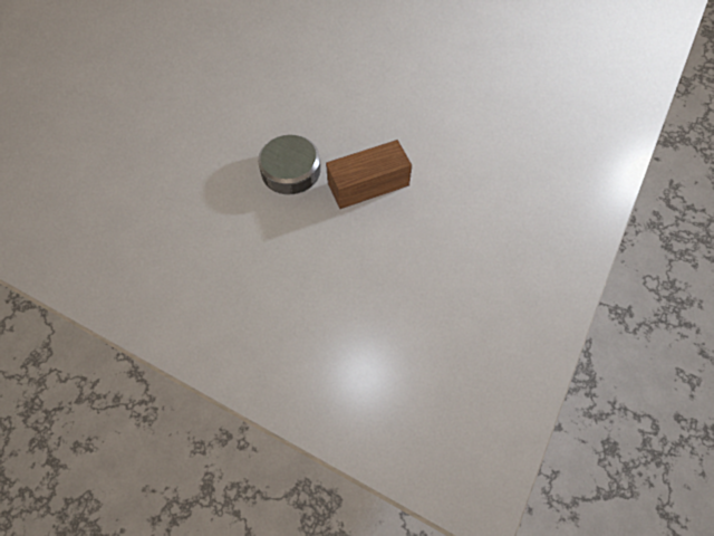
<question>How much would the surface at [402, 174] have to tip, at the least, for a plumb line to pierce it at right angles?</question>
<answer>approx. 89 degrees</answer>
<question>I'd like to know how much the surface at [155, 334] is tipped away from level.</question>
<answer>approx. 0 degrees</answer>
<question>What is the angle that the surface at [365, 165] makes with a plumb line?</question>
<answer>approx. 90 degrees</answer>
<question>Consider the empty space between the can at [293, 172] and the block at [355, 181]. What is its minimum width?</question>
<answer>approx. 0.013 meters</answer>
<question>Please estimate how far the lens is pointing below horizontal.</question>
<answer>approx. 62 degrees</answer>
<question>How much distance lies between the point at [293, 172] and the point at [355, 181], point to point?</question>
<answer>approx. 0.087 meters</answer>
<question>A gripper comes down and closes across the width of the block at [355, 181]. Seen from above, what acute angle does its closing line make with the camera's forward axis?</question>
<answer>approx. 22 degrees</answer>
